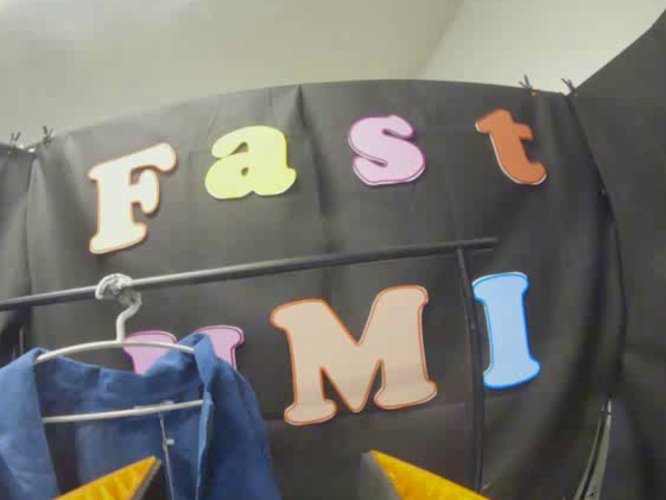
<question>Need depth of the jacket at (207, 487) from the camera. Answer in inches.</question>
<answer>15.2 inches</answer>
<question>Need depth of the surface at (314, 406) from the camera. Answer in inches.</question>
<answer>29.9 inches</answer>
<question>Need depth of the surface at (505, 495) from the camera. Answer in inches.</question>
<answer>27.2 inches</answer>
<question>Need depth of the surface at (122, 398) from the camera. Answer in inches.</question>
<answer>14.1 inches</answer>
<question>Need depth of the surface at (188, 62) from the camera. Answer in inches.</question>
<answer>44.0 inches</answer>
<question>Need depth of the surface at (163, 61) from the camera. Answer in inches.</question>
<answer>42.5 inches</answer>
